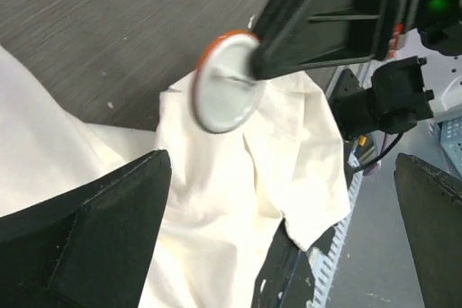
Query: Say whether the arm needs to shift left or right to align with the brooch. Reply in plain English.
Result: I'm going with left.
